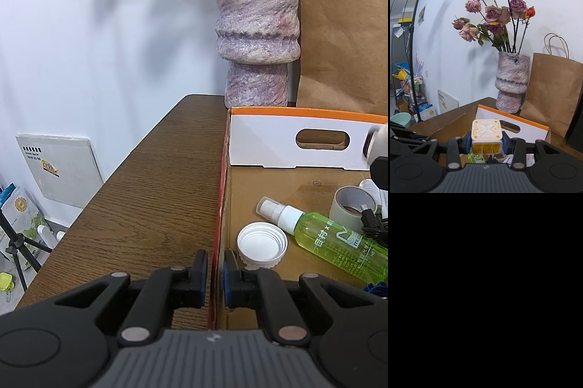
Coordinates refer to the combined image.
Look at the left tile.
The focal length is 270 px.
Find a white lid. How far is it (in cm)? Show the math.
Position in the image: (262, 245)
Opposite edges: (237, 246), (288, 243)
Size in the image = √((288 − 237)² + (246 − 243)²) = 51 px
Actual size ≈ 4.2 cm
Depth = focal length × actual size / size in the image = 270 × 4.2 / 51 = 22.2 cm
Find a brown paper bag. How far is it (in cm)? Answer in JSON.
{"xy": [357, 39], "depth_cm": 33.2}
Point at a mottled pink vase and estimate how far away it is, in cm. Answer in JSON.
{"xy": [258, 28], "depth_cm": 31.8}
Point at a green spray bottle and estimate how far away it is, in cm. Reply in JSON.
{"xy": [335, 241], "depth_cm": 19.7}
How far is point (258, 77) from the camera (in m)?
0.38
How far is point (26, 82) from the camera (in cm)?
65.5
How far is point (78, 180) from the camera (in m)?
0.87
